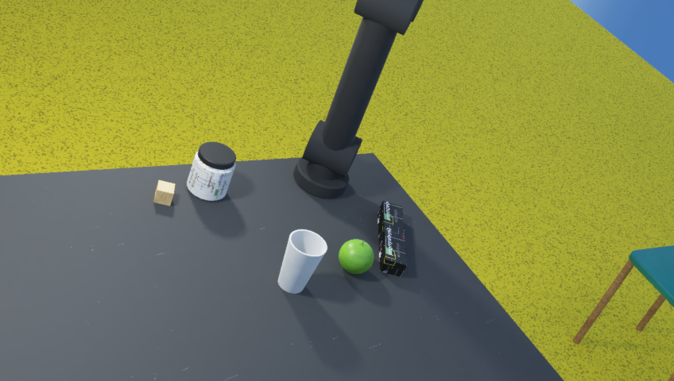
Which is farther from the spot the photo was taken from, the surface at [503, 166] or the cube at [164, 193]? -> The surface at [503, 166]
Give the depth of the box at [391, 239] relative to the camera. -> 1.91 meters
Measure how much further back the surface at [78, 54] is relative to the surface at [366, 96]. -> 2.08 meters
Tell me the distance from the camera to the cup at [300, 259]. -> 1.66 meters
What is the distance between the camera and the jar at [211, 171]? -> 1.81 meters
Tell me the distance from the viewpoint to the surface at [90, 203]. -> 1.73 meters
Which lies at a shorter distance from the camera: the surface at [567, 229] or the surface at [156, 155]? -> The surface at [156, 155]
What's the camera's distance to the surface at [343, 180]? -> 2.02 meters
